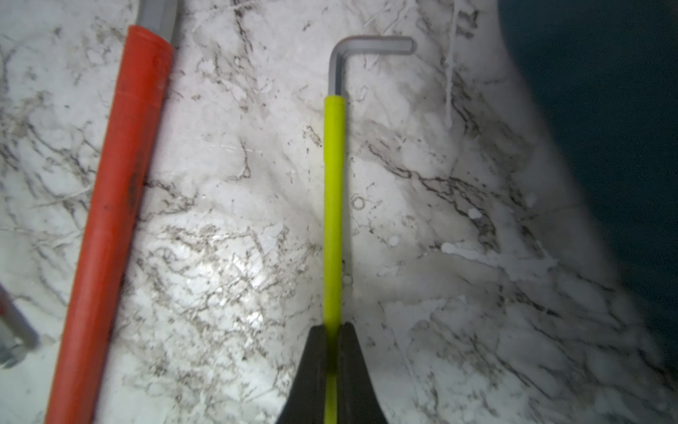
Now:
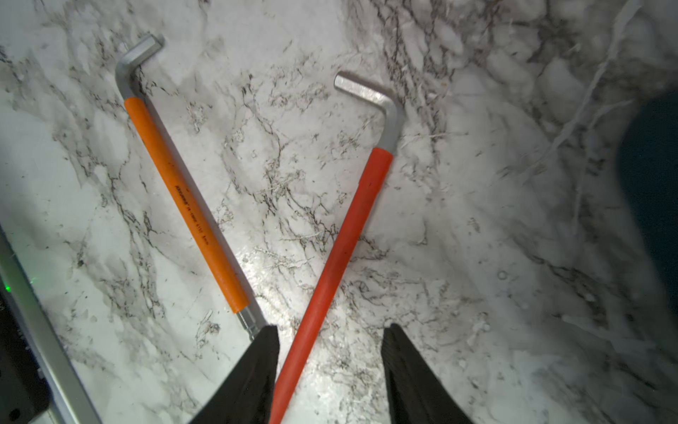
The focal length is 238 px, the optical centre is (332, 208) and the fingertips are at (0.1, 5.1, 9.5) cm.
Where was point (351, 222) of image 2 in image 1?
[115, 154]
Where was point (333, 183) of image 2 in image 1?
[98, 104]
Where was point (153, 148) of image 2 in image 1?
out of view
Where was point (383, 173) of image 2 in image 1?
[158, 71]
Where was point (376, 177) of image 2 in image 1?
[143, 78]
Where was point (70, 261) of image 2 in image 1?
out of view
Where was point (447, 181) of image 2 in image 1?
[267, 76]
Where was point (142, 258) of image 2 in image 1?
out of view
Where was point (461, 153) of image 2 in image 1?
[281, 28]
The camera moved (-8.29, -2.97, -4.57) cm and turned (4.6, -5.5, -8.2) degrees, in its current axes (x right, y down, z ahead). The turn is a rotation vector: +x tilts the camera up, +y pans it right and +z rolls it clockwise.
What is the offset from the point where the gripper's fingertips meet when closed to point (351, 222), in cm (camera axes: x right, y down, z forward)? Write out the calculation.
Match in image 1: (115, 154)
Lens distortion: small
Corrected for the turn = (115, 154) rotated by (-4.6, 5.5, 8.2) degrees = (164, 151)
Disparity in x = 164 - 351 = -187 px
Pixels from centre = 164 - 332 = -168 px
Depth = (focal length × move right - pixels from centre × move ahead) / disparity = (238 × (-8.29) - (-168) × (-4.57)) / (-187) = (-1973.02 - 767.76) / (-187) = -2740.78 / (-187) = 14.7 cm
Right of the camera = (x - centre x) × depth / focal length = (351 - 332) × 14.7 / 238 = 1.2 cm
Down from the camera = (y - centre y) × depth / focal length = (222 - 208) × 14.7 / 238 = 0.9 cm
Offset = (right, down, depth) - fingertips = (1.2, 0.9, 14.7) - (0.1, 5.1, 9.5) = (1.1, -4.2, 5.2) cm
Between the fingers? no
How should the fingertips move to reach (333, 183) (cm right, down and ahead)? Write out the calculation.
Match in image 1: (98, 104)
Lens distortion: small
Corrected for the turn = (98, 104) rotated by (-4.6, 5.5, 8.2) degrees = (159, 106)
Disparity in x = 159 - 333 = -174 px
Pixels from centre = 159 - 332 = -173 px
Depth = (focal length × move right - pixels from centre × move ahead) / disparity = (238 × (-8.29) - (-173) × (-4.57)) / (-174) = (-1973.02 - 790.61) / (-174) = -2763.63 / (-174) = 15.9 cm
Right of the camera = (x - centre x) × depth / focal length = (333 - 332) × 15.9 / 238 = 0.1 cm
Down from the camera = (y - centre y) × depth / focal length = (183 - 208) × 15.9 / 238 = -1.7 cm
Offset = (right, down, depth) - fingertips = (0.1, -1.7, 15.9) - (0.1, 5.1, 9.5) = (0.0, -6.8, 6.4) cm
Between the fingers? no
